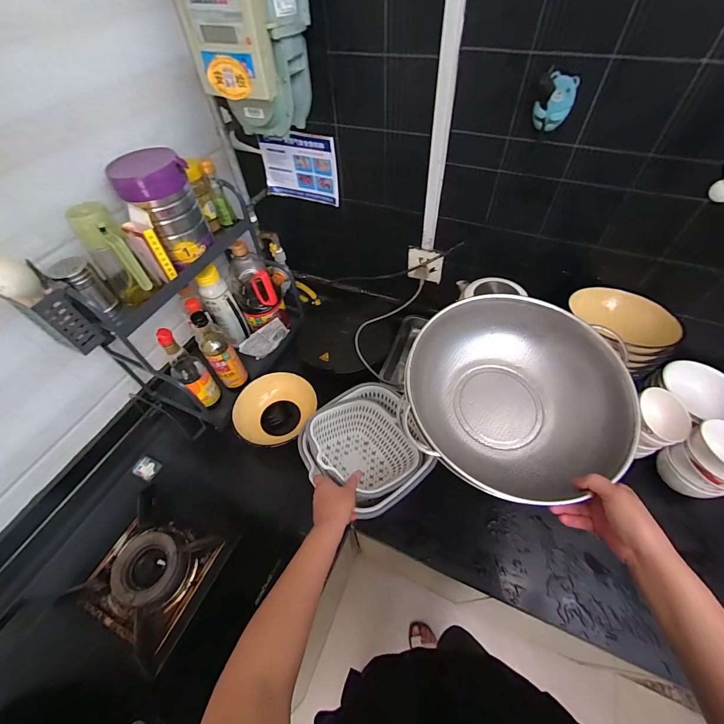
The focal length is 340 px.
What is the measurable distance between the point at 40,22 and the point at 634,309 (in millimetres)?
1093

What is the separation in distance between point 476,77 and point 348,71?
0.230m

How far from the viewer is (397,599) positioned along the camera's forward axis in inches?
47.13

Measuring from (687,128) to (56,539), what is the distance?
53.79 inches

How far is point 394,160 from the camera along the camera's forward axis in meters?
0.706

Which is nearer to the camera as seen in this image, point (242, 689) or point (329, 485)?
point (242, 689)

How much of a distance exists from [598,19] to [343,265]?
70.5cm

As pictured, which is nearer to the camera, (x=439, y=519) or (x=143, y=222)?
(x=143, y=222)

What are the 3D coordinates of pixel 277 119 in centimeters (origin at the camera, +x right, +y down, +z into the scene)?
(-15.2, -43.8, 61.6)

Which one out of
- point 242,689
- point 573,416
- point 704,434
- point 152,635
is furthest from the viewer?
point 704,434

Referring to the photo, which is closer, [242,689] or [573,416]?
[242,689]

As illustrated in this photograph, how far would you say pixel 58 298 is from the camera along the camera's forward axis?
0.551 m

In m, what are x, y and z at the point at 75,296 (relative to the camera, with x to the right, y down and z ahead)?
(-0.474, -0.109, 0.564)

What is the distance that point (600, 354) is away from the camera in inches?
19.72

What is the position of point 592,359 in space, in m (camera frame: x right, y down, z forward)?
(0.345, -0.003, 0.508)

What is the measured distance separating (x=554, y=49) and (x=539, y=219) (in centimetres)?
26.3

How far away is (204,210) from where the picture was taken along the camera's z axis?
75.9 centimetres

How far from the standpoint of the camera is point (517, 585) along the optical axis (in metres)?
0.628

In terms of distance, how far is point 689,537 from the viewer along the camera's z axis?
2.143 feet

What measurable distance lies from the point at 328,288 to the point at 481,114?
0.592 meters

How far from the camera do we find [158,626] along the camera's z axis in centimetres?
58.8

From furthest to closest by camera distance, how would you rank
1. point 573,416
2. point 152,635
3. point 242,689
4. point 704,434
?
point 704,434
point 152,635
point 573,416
point 242,689

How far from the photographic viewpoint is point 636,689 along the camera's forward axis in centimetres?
94.1
